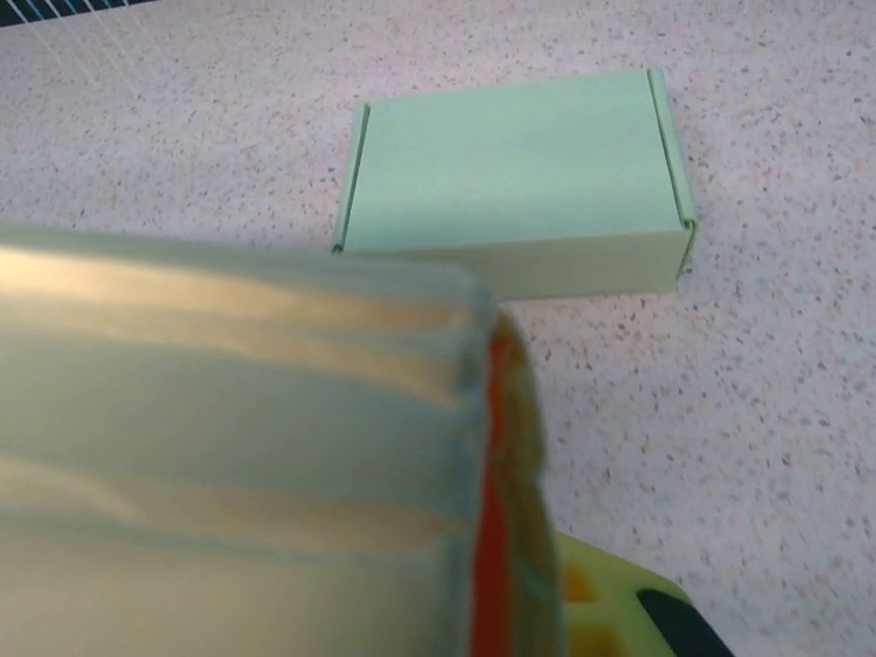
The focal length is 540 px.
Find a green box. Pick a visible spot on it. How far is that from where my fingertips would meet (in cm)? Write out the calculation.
Where the fingertips would meet: at (447, 533), depth ≈ 9.3 cm
Green box: at (545, 185), depth ≈ 23.0 cm
Forward = object depth - fingertip depth = 23.0 - 9.3 = 13.7 cm
Right of the fingertips ≈ 4.4 cm
Down from the fingertips ≈ -9.9 cm
Total distance = sqrt(forward^2 + right^2 + down^2) = sqrt(13.7^2 + 4.4^2 + (-9.9)^2) = 17.5 cm
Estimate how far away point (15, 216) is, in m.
0.357
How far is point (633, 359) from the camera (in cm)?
22.7
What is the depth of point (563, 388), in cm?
22.6
